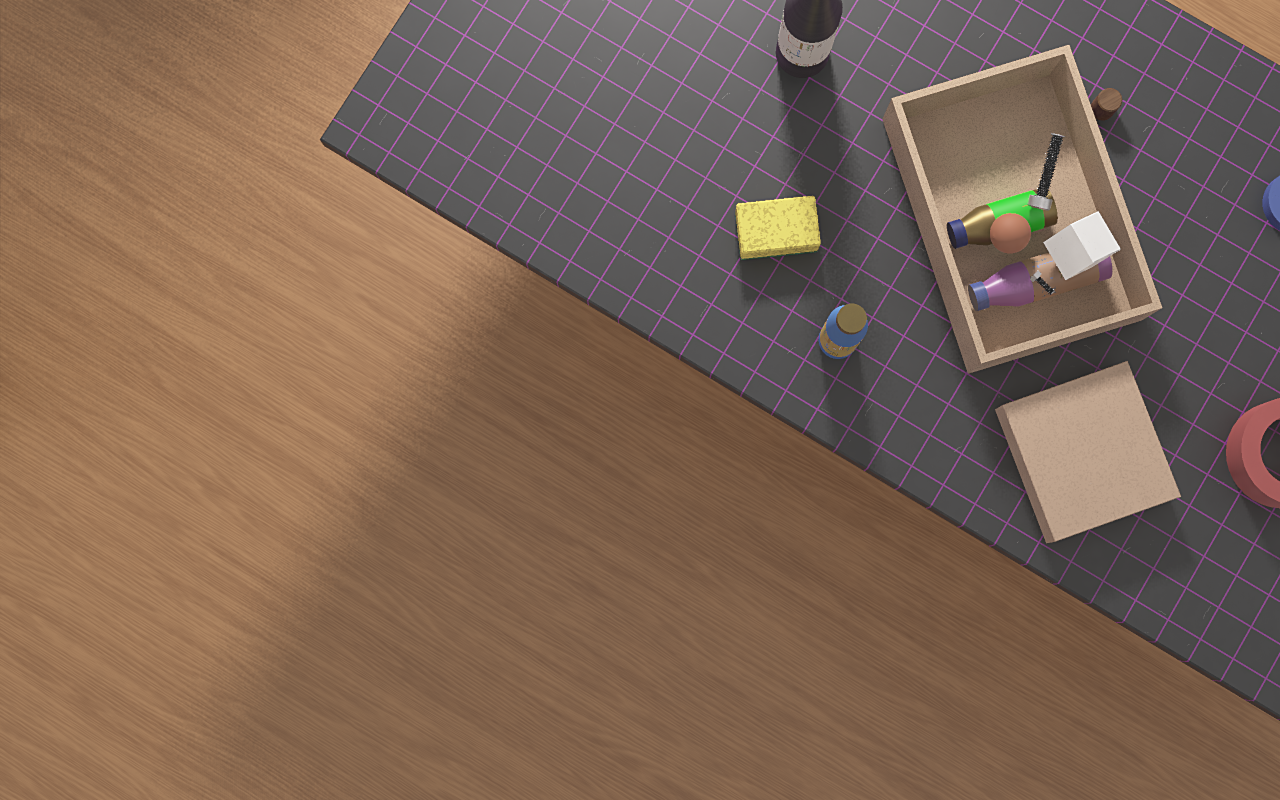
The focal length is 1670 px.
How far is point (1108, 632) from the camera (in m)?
2.391
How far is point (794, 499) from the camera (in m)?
2.420
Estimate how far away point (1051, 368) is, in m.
1.820
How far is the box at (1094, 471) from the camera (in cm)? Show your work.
True span ≈ 15.2 cm
Endpoints: (1061, 384), (1113, 520)
Apparent span = √((1113 - 1061)² + (520 - 384)²) = 146 px
Distance = focal length · true span / apparent span = 1670 · 15.2 / 146 = 173.9 cm
